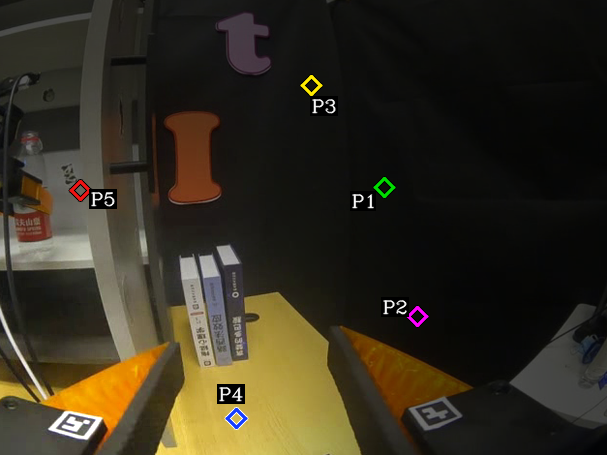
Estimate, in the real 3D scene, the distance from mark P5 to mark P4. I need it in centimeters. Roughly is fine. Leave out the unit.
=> 69
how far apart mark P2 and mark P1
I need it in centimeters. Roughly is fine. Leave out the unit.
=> 51
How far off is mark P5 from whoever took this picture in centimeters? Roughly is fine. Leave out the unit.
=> 61
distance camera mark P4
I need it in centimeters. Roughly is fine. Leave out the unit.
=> 48
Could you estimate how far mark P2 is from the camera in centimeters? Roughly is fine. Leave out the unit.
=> 97
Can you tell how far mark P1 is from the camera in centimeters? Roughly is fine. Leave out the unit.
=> 102
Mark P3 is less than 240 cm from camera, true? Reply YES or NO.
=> YES
